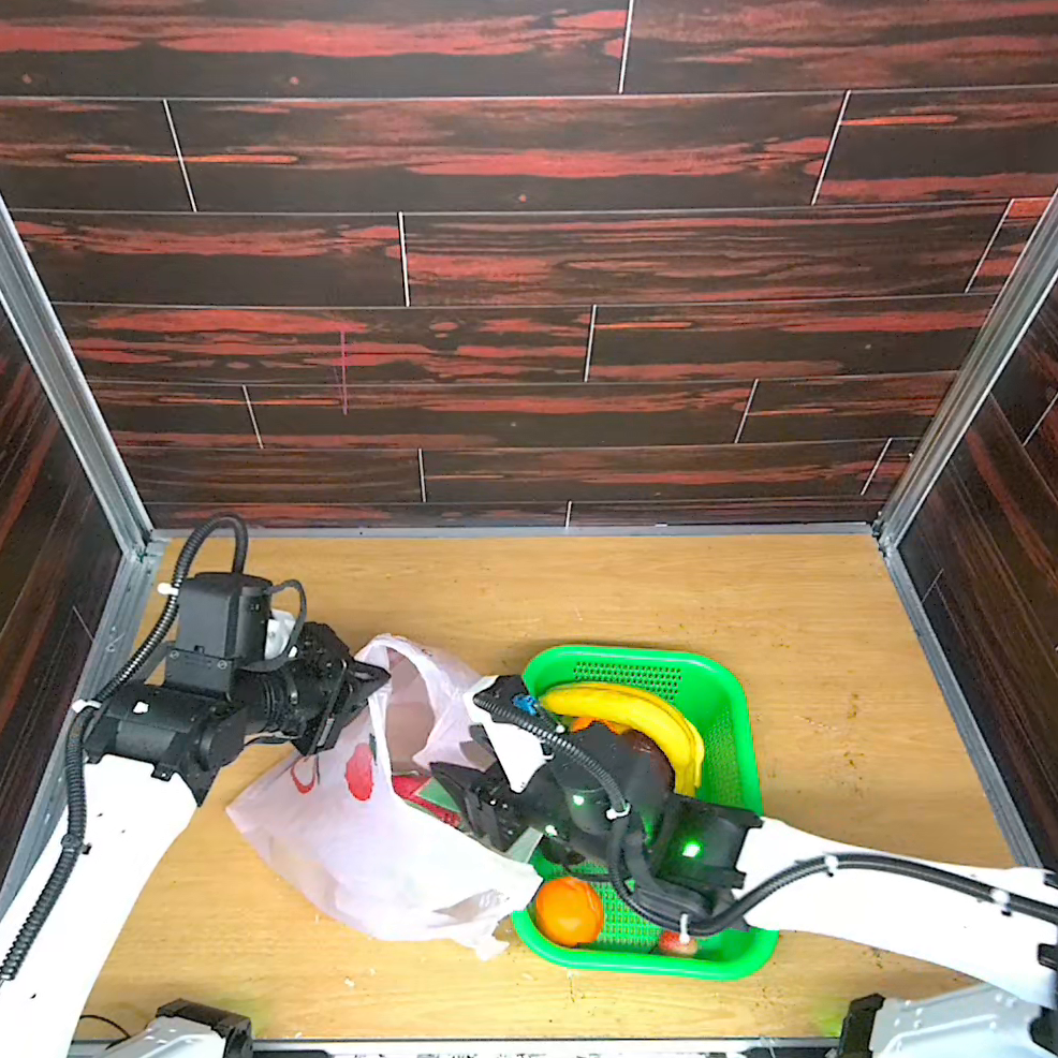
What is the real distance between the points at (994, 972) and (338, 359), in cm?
89.7
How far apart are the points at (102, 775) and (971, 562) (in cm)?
107.7
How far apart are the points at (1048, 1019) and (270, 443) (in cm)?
102.4
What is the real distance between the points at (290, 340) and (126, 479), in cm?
38.2
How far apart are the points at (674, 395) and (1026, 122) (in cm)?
44.0
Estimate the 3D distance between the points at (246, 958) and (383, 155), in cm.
85.9
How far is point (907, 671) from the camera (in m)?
1.089
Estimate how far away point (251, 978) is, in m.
0.825
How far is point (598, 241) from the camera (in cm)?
88.4
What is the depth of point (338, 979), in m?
0.824
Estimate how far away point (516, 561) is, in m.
1.183
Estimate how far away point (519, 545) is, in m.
1.245
